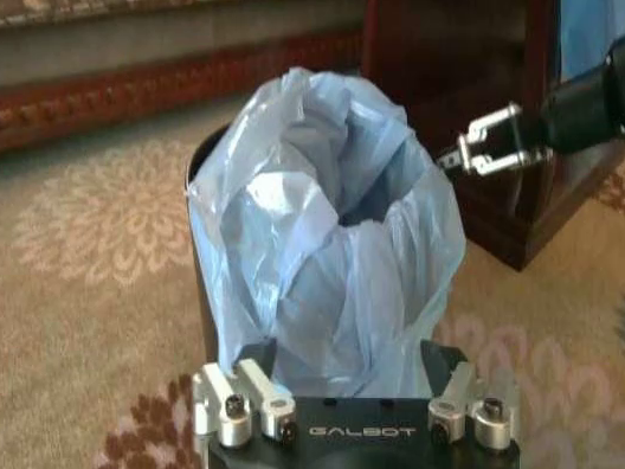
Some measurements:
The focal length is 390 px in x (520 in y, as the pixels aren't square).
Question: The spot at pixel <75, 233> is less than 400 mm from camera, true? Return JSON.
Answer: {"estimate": false}

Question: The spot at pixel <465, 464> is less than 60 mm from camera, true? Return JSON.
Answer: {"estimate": false}

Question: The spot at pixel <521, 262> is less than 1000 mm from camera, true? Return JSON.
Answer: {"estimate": true}

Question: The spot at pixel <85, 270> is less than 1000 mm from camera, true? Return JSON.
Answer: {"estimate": true}

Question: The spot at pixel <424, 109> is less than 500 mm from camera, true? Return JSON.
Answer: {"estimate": false}

